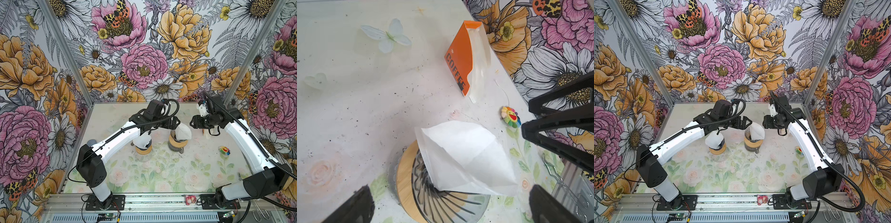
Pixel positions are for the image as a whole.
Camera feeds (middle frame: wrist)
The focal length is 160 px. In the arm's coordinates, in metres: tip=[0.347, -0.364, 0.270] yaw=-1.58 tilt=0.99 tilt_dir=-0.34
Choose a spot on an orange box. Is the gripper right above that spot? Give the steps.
Orange box: at (459, 62)
Spot straight below the gripper: (400, 192)
Gap right in the image ≈ 0.122 m
Gap up in the image ≈ 0.277 m
Image right, in the arm's axes = (cos(yaw), sin(yaw)) = (cos(-1.58), sin(-1.58)) = (-0.009, -1.000)
Image up, in the arm's axes = (-sin(yaw), cos(yaw)) = (1.000, -0.009)
Move = gap right · image right + gap up · image up = 0.122 · (-0.009, -1.000) + 0.277 · (1.000, -0.009) = (0.276, -0.124) m
Target = tip + move = (0.347, -0.364) + (0.276, -0.124) = (0.623, -0.488) m
Length of the move = √(0.276² + (-0.124)²) = 0.303 m
Lined up (within 0.02 m)? 0.303 ≥ 0.02, so no
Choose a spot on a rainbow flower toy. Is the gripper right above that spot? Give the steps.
Rainbow flower toy: at (511, 116)
Spot straight below the gripper: (400, 192)
Gap right in the image ≈ 0.321 m
Gap up in the image ≈ 0.184 m
Image right, in the arm's axes = (cos(yaw), sin(yaw)) = (cos(-1.58), sin(-1.58)) = (-0.009, -1.000)
Image up, in the arm's axes = (-sin(yaw), cos(yaw)) = (1.000, -0.009)
Move = gap right · image right + gap up · image up = 0.321 · (-0.009, -1.000) + 0.184 · (1.000, -0.009) = (0.181, -0.323) m
Target = tip + move = (0.347, -0.364) + (0.181, -0.323) = (0.528, -0.687) m
Length of the move = √(0.181² + (-0.323)²) = 0.370 m
Lined up (within 0.02 m)? 0.370 ≥ 0.02, so no
